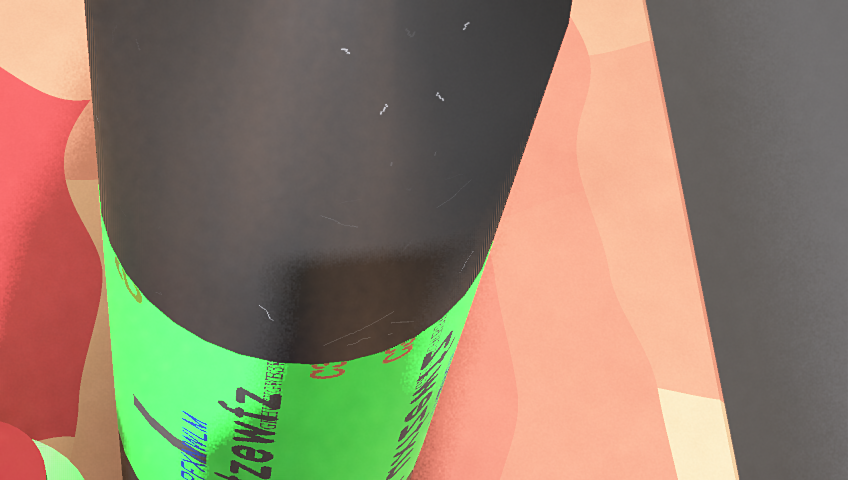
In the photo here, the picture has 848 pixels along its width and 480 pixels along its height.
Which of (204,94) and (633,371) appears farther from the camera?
(633,371)

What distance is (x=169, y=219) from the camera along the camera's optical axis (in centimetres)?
28.8

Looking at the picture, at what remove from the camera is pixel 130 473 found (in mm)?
435

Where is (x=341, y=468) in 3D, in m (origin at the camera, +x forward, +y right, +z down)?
(0.378, -0.020, 0.056)

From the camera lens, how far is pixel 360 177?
10.27 inches

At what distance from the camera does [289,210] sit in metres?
0.269

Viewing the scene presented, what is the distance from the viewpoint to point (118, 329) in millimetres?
361

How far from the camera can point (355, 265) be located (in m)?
0.288

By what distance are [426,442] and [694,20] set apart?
0.974 meters

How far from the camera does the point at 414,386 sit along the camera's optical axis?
0.357 m

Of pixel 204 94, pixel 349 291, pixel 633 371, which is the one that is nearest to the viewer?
pixel 204 94

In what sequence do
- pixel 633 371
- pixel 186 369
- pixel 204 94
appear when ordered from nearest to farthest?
pixel 204 94
pixel 186 369
pixel 633 371

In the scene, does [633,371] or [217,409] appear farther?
[633,371]

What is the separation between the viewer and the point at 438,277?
12.15 inches

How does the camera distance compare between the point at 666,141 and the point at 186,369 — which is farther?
the point at 666,141

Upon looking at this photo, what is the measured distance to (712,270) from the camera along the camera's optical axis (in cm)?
126.2

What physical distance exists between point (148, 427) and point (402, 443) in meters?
0.063

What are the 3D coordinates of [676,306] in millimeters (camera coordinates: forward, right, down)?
(522, 85, 22)

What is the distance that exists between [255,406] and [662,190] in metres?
0.243

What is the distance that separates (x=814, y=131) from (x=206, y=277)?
1.121 metres

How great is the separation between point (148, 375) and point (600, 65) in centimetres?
26.6

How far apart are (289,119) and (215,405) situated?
0.371ft

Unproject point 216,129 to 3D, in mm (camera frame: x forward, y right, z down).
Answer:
(255, -34, -18)
